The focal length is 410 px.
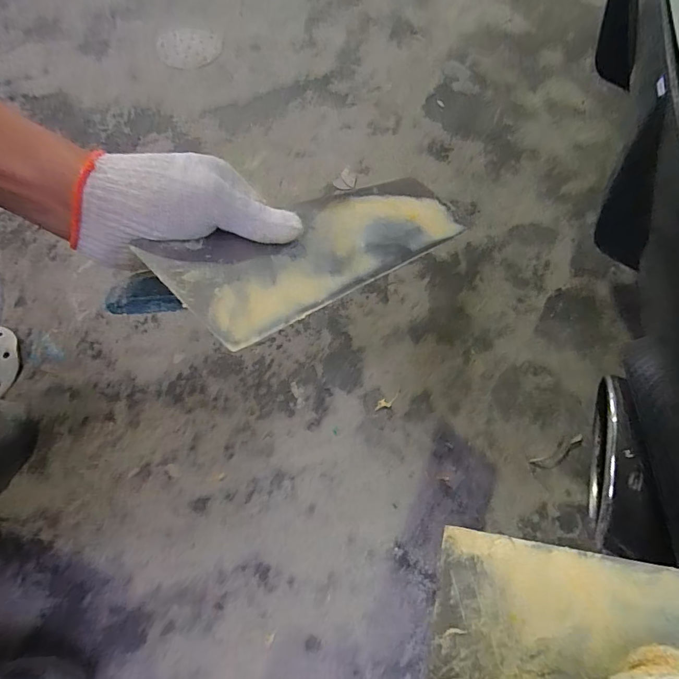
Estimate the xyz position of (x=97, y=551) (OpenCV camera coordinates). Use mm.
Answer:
(-310, 272, 520)

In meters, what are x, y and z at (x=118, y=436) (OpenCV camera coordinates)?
(-0.308, 0.135, 0.567)

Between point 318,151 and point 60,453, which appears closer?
point 60,453

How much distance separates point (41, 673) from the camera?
450mm

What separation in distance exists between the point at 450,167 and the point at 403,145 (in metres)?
0.104

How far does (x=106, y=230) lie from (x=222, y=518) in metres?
0.420

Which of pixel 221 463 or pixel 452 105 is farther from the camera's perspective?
pixel 452 105

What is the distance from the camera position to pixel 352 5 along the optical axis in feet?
3.474

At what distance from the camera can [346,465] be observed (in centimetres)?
56.6

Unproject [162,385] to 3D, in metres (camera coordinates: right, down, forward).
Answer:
(-0.262, 0.068, 0.602)

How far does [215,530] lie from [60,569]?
194 mm

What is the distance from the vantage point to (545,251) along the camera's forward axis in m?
0.705

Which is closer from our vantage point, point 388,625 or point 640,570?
point 640,570

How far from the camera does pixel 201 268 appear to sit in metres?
0.247

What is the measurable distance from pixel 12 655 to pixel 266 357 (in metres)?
0.455

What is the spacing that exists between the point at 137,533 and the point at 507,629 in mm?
498

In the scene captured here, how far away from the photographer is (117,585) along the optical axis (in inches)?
19.92

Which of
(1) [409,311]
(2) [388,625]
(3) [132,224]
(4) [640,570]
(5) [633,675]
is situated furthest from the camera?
(1) [409,311]

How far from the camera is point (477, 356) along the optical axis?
0.629 metres

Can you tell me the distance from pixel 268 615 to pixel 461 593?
385 millimetres

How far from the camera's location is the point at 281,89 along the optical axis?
0.889m

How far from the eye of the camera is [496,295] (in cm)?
67.5

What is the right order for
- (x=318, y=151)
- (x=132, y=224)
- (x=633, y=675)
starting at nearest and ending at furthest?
1. (x=633, y=675)
2. (x=132, y=224)
3. (x=318, y=151)
